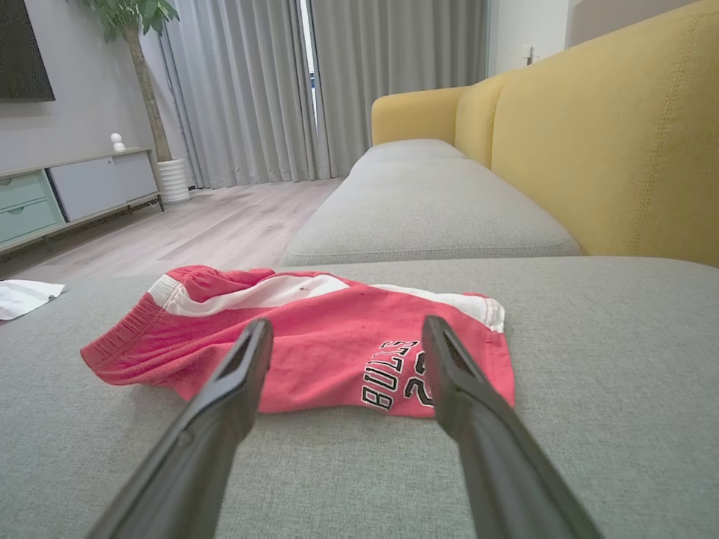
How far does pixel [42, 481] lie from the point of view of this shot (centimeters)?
Approximately 20.6 centimeters.

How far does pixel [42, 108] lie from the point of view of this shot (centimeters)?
Approximately 232.2 centimeters.

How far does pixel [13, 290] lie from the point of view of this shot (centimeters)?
Approximately 45.9 centimeters.

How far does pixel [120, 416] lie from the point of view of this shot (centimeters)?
Approximately 24.9 centimeters.

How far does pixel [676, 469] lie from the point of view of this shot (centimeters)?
Approximately 19.0 centimeters.

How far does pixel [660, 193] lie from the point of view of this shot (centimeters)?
Approximately 55.1 centimeters.

